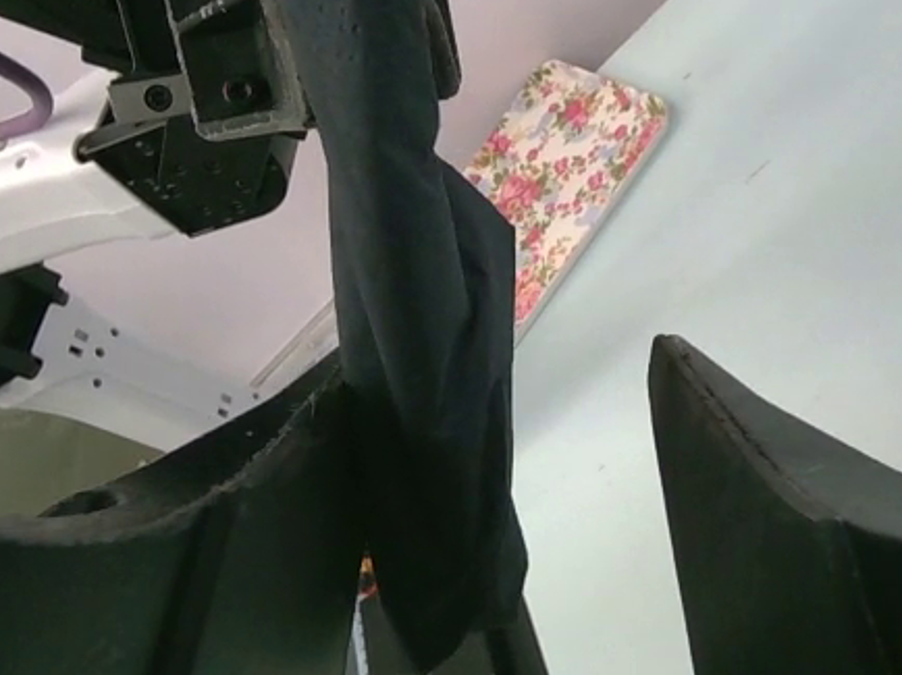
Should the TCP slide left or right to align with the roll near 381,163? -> left
